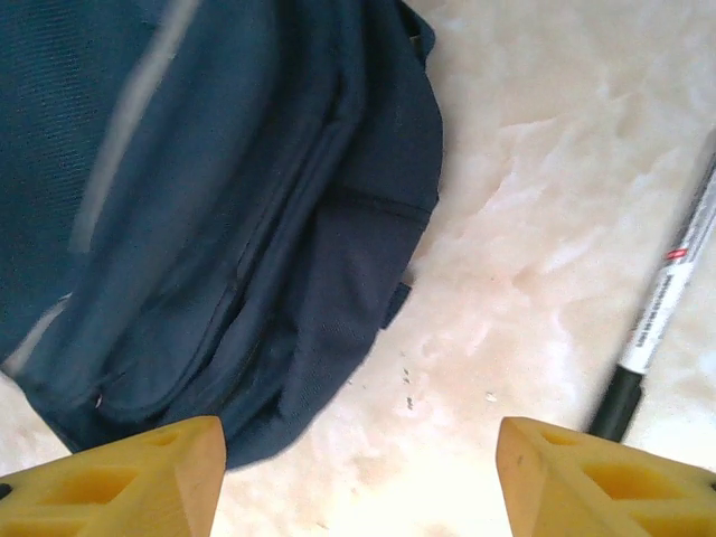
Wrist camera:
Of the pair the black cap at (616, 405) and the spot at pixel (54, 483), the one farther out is the black cap at (616, 405).
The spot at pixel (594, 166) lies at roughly 18.5 cm from the camera.
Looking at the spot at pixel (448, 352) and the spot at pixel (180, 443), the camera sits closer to the spot at pixel (180, 443).
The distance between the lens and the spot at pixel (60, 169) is 20.5 cm.
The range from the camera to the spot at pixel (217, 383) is 19.3 cm.
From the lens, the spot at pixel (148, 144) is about 17.9 cm away.
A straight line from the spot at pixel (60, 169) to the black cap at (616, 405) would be 26.9 cm long.
